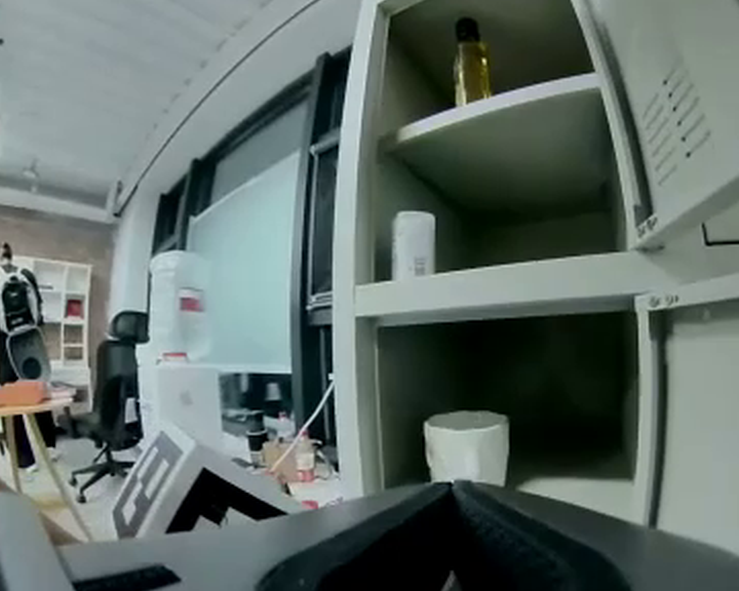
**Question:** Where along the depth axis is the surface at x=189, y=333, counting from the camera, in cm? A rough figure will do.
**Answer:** ~136 centimetres

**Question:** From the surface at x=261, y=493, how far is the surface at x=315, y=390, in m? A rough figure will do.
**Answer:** ~1.37 metres

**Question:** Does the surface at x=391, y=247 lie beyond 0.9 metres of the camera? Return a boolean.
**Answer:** False

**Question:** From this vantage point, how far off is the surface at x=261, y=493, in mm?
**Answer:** ~115 millimetres

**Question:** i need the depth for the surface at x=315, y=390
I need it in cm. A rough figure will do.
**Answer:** ~142 centimetres

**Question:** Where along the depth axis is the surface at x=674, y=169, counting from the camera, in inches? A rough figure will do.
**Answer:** ~5 inches

